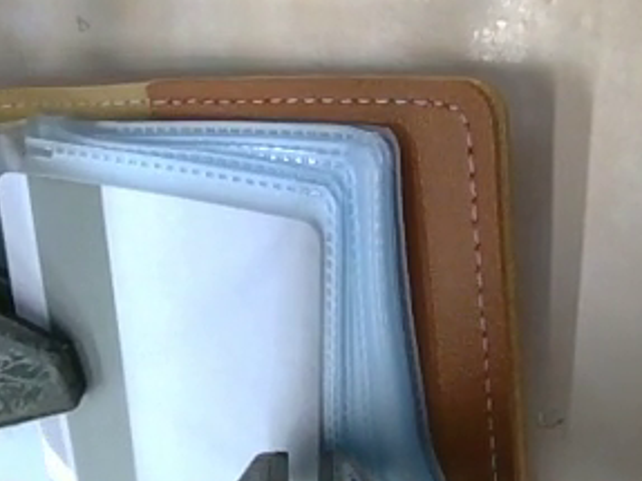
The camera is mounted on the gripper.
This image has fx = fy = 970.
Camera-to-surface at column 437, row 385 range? roughly 5.3 inches
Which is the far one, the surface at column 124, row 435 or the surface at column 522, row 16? the surface at column 124, row 435
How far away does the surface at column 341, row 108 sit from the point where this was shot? roughly 5.2 inches
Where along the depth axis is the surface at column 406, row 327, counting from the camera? roughly 5.2 inches
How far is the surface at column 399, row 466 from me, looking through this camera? roughly 5.5 inches
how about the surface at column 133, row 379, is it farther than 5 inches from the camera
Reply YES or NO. YES
